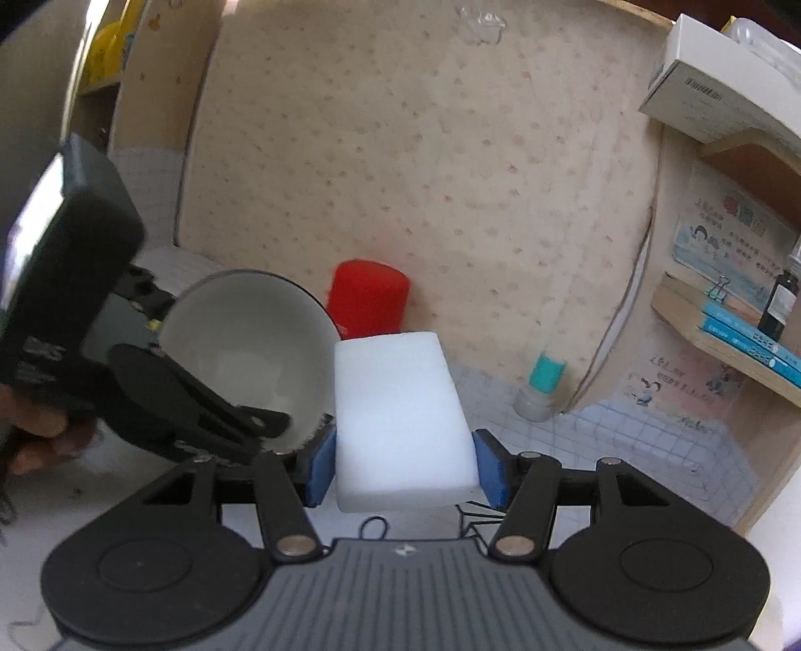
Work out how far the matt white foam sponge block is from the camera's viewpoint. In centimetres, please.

~13.2 centimeters

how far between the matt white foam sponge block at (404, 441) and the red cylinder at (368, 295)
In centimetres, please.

~22.7 centimeters

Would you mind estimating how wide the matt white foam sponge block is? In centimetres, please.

~4.8 centimeters

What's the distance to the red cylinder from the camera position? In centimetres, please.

~34.0 centimeters

